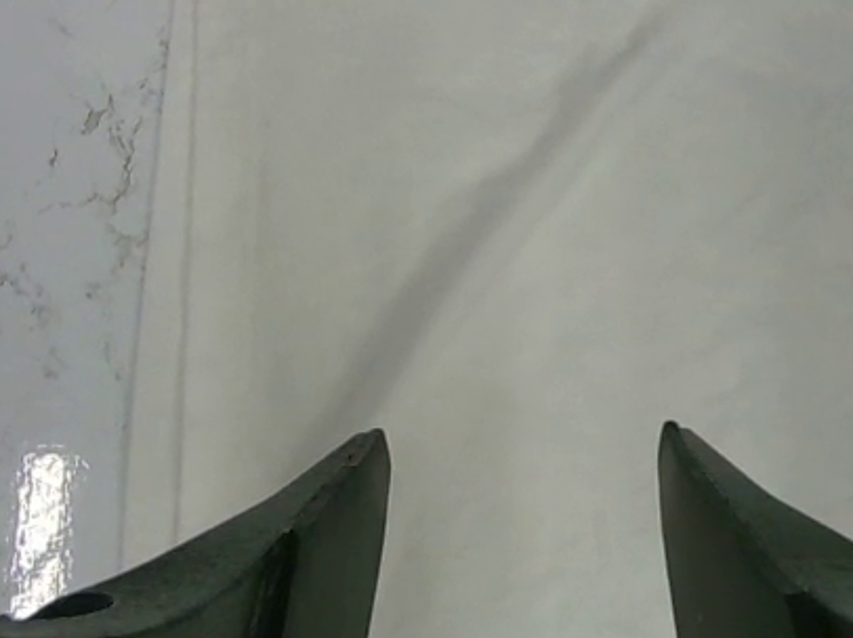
Centering the tool tip on the cloth at (x=574, y=150) calls for a sideways translation of 2.5 centimetres right.
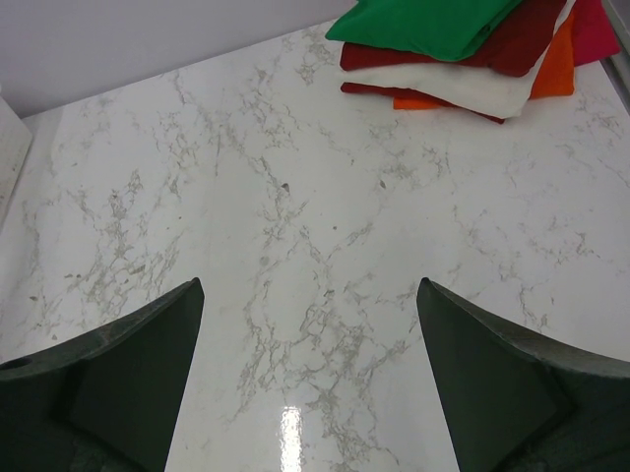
Centering the tool tip on the cloth at (x=447, y=29) calls for a sideways translation of 13.6 centimetres right.
